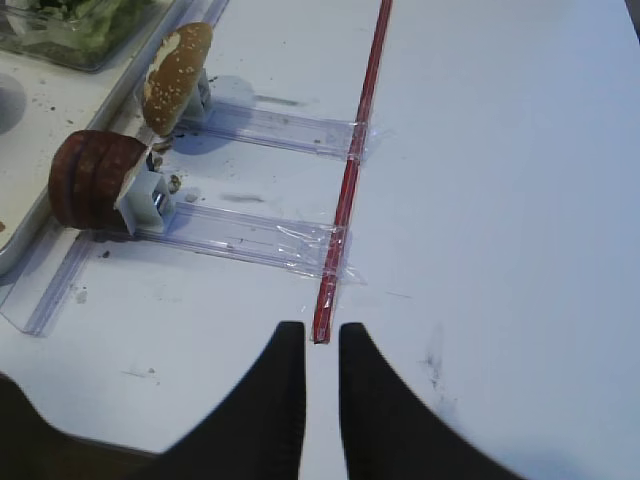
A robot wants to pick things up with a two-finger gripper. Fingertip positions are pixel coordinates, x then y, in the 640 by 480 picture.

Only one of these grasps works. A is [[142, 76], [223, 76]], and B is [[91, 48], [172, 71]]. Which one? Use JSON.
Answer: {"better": "A", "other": "finger_hits_object"}

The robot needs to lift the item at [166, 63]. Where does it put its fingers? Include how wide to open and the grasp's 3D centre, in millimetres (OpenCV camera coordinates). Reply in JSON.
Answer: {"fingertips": [[141, 73], [223, 91]], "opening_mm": 62, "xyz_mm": [-102, -103, 355]}

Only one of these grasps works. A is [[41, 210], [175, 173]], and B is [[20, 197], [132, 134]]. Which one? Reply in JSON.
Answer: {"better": "A", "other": "slips"}

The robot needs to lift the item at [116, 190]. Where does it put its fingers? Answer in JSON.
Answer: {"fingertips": [[34, 215], [174, 165]]}

